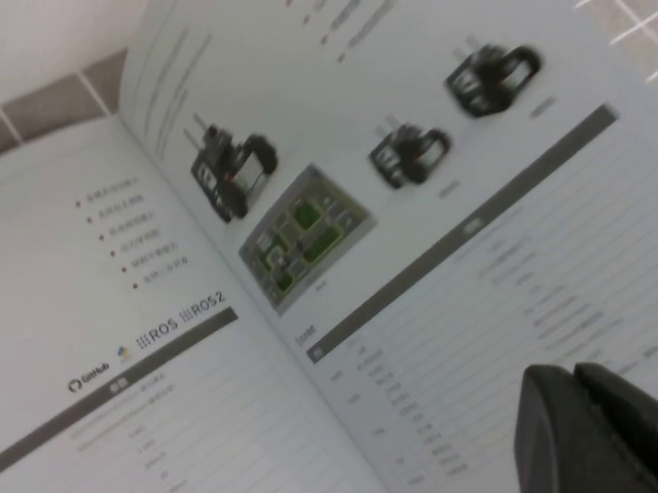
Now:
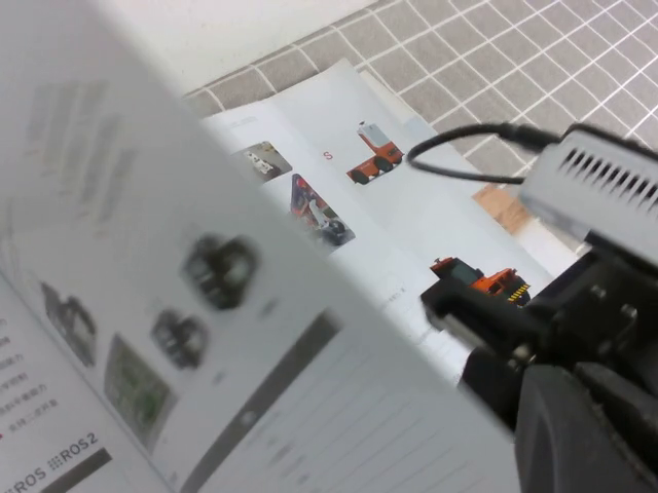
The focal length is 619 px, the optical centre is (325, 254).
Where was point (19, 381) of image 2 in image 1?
[152, 237]
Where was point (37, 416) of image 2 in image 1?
[169, 271]
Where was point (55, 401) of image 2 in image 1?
[185, 258]
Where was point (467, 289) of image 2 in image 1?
moved
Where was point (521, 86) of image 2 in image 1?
out of view
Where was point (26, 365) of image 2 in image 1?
[159, 222]
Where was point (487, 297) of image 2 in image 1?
moved
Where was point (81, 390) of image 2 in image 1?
[209, 252]
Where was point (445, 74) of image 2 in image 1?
out of view
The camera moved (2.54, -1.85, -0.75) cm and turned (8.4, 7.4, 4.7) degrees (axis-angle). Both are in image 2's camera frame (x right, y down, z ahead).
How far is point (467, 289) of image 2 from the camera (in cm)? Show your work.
In image 1: it moved, so can't triangulate
Depth ≈ 26.9 cm
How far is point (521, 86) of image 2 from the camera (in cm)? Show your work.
In image 1: out of view, so can't triangulate
Depth ≈ 60.8 cm
